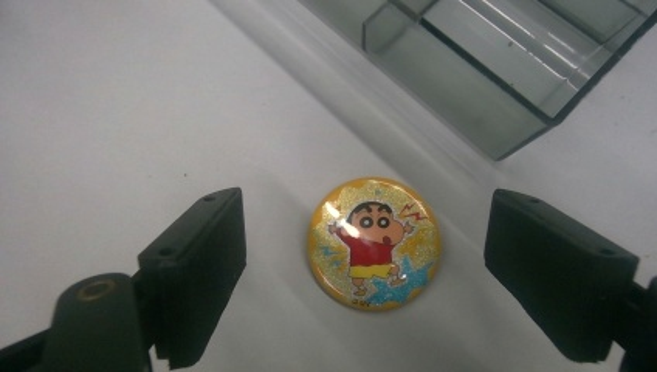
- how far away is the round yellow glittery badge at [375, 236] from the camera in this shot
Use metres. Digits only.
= 0.109
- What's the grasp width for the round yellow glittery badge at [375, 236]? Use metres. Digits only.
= 0.042
